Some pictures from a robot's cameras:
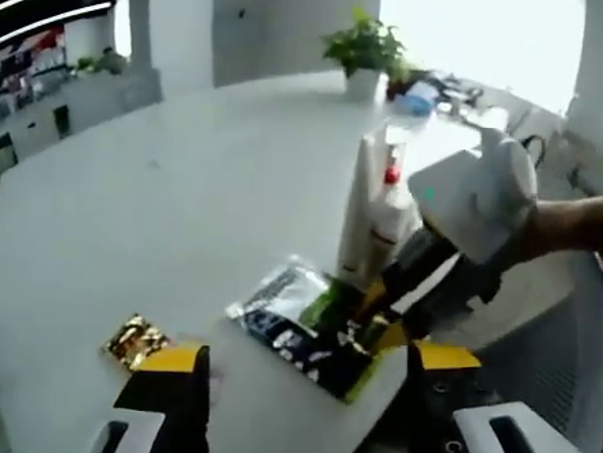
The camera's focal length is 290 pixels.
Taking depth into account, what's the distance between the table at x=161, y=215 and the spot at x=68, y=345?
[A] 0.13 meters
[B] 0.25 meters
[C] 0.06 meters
B
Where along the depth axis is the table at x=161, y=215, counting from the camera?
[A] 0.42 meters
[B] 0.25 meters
A
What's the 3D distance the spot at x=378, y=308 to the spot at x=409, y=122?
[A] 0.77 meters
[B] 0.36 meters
A
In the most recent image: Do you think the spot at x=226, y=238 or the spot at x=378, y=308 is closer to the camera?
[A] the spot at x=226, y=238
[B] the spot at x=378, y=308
B
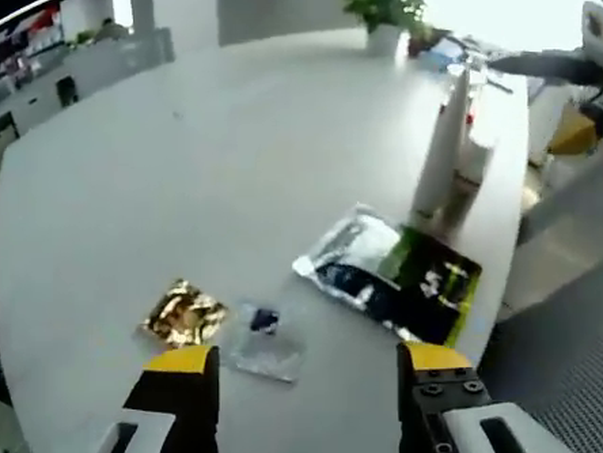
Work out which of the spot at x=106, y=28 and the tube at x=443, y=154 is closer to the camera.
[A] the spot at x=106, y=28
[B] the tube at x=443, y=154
B
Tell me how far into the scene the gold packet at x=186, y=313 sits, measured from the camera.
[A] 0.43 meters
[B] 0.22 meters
B
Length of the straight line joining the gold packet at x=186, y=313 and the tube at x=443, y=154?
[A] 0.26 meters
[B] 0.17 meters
A
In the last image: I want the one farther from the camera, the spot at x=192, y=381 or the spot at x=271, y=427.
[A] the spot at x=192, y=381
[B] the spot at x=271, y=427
B
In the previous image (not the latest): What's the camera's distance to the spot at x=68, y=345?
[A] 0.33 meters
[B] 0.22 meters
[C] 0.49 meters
B
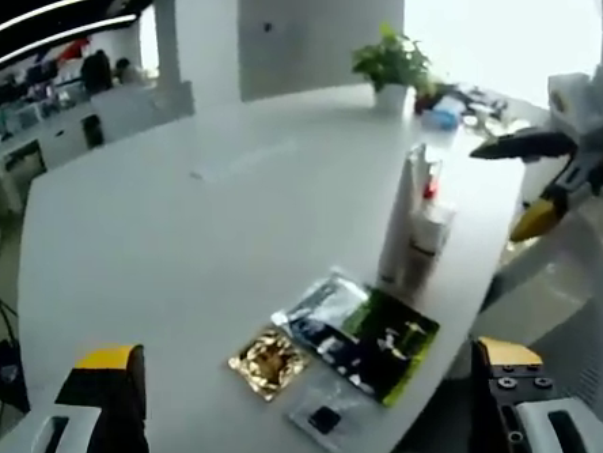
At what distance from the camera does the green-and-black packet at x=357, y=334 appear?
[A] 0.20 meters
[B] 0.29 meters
B
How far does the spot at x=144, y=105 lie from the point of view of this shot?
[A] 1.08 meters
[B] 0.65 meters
A
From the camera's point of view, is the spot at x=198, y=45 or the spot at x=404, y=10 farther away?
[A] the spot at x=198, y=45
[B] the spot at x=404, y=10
A
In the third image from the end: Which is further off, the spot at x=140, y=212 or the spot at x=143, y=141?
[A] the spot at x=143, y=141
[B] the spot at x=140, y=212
A
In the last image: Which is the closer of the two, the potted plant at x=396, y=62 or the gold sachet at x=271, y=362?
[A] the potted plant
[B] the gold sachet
B
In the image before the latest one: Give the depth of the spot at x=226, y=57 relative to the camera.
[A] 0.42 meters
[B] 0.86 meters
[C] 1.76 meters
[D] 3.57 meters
B
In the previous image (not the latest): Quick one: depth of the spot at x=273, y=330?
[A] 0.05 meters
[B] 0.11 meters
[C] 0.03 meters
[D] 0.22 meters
D
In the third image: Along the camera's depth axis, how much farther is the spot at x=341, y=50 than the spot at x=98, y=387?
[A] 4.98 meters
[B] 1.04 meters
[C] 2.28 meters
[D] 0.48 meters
C
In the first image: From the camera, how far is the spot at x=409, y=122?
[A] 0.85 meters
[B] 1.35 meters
A
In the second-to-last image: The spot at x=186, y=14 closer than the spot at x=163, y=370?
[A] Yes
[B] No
B
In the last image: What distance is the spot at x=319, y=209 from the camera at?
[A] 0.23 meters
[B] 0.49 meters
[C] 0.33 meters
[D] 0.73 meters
B
